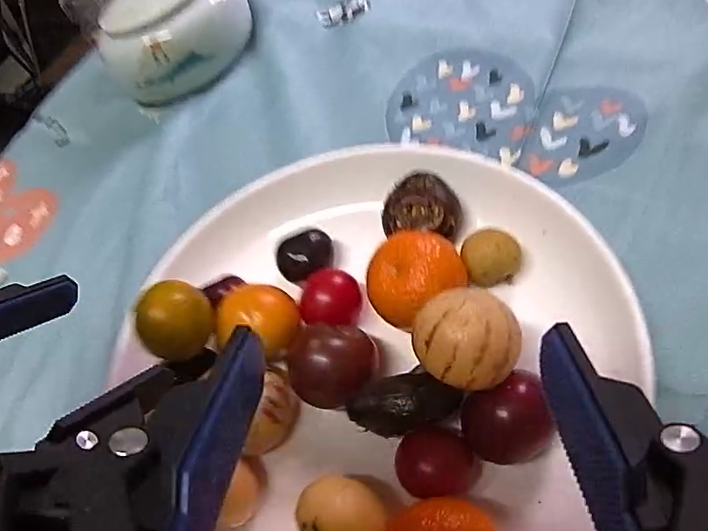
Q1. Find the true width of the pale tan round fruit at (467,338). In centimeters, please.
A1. 4 centimeters.

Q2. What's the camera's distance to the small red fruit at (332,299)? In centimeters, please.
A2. 24 centimeters.

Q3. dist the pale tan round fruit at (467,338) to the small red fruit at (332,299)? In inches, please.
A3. 3 inches.

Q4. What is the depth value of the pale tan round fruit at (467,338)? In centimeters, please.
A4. 19 centimeters.

